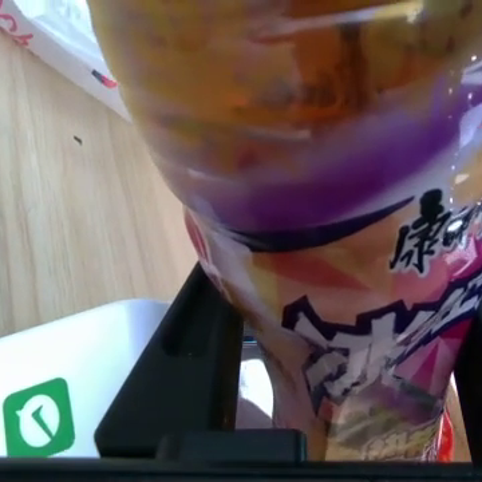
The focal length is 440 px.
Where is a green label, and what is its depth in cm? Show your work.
Location: (38, 409)
Opposite edges: (4, 423), (71, 415)
Span in the image = sqrt((71 - 4)^2 + (423 - 415)^2) = 67 px
Real span ≈ 1.9 cm
Distance from the camera = focal length * real span / span in the image = 440 * 1.9 / 67 = 12.5 cm
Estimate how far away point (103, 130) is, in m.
0.28
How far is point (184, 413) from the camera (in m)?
0.07
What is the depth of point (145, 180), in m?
0.32
